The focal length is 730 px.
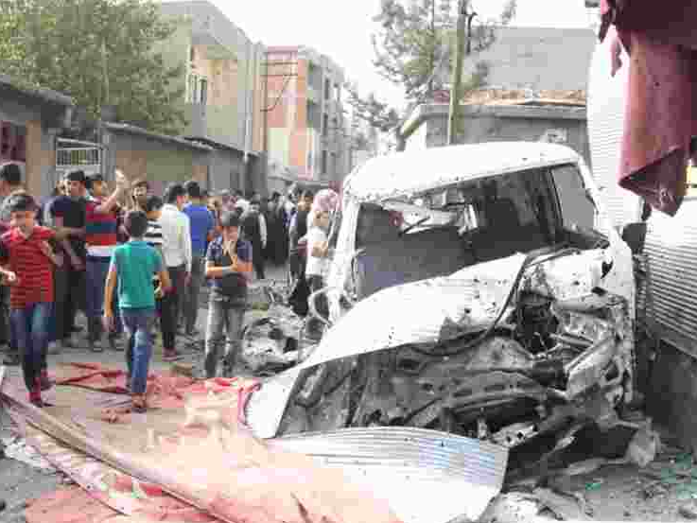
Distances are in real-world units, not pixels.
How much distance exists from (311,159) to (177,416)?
159 ft

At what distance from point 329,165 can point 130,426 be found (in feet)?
191

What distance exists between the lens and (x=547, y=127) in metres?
14.9

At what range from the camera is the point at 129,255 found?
19.1ft

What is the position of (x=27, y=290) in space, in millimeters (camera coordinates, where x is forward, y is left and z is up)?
(5341, 2364, -216)

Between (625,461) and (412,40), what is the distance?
18664 mm

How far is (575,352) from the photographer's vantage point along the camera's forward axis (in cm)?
437

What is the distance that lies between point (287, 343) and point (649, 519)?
4.89 metres

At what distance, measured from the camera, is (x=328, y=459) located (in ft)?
14.3

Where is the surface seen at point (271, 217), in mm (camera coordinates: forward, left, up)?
(17562, 1857, 1079)

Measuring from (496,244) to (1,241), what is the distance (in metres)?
4.08

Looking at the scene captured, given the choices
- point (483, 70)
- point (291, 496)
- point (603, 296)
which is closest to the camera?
point (291, 496)

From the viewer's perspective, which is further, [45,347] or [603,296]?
[45,347]

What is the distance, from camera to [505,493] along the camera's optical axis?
413 centimetres

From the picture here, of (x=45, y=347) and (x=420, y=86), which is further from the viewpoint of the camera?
(x=420, y=86)

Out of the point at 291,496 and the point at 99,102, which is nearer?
the point at 291,496

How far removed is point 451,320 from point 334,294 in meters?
1.28

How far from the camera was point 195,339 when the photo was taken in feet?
29.1

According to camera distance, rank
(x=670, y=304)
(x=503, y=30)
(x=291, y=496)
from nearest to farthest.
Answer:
(x=291, y=496) → (x=670, y=304) → (x=503, y=30)

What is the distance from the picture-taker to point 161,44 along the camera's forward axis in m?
29.9

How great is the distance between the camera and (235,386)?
6409mm

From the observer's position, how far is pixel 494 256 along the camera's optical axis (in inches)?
253

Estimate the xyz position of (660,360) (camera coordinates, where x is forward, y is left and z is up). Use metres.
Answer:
(5.60, -2.39, -0.76)
